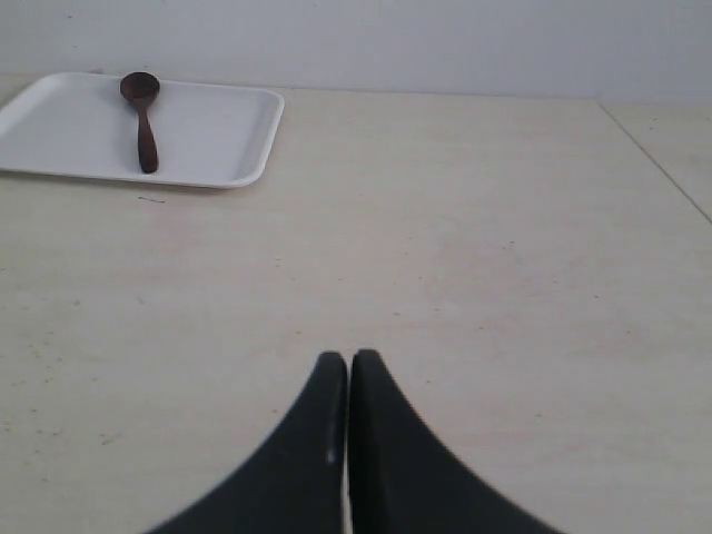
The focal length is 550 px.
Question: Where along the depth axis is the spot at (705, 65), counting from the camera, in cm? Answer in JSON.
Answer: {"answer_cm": 62.2}

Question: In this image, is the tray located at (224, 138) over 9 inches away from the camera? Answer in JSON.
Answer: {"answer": true}

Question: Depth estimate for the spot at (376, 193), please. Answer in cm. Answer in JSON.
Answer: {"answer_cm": 47.7}

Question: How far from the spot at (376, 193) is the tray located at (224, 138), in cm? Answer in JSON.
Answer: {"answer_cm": 16.5}

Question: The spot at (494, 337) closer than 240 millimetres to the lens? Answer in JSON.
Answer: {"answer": false}

